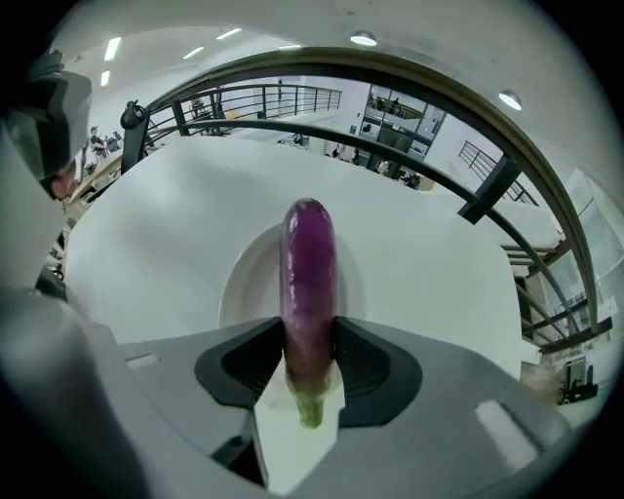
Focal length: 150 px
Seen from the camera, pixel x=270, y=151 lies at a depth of 33.6 centimeters.
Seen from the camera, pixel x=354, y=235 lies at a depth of 19.8 centimeters.
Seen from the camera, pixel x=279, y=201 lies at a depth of 22.8 centimeters.
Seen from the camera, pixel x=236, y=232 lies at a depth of 19.1 centimeters.
